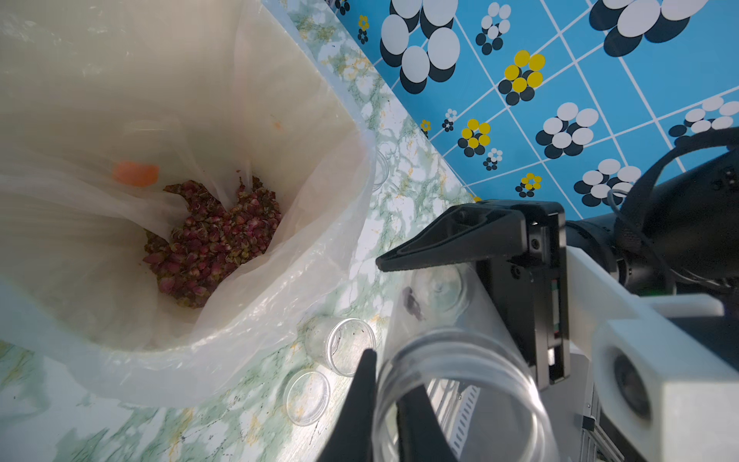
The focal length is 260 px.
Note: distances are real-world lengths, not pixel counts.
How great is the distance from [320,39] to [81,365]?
2.080 feet

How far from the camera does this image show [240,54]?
9.54 inches

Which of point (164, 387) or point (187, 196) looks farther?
point (187, 196)

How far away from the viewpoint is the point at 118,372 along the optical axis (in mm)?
120

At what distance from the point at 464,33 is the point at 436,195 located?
332 millimetres

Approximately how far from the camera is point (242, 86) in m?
0.270

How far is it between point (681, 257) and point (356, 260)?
413 millimetres

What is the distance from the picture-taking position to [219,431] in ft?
1.074

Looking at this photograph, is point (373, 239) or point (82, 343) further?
point (373, 239)

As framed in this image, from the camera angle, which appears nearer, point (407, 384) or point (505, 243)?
point (407, 384)

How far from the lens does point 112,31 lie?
176mm

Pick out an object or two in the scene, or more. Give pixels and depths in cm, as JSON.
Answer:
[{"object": "tea", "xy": [212, 248], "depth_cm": 31.9}]

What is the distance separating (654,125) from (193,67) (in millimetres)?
713

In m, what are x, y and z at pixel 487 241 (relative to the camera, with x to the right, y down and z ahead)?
(0.056, 0.012, 0.138)

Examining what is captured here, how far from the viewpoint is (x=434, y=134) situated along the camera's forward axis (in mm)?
738

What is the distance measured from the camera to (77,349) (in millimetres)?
114

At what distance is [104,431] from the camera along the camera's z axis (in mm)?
278

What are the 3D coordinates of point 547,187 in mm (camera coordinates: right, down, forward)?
(418, -69, 655)
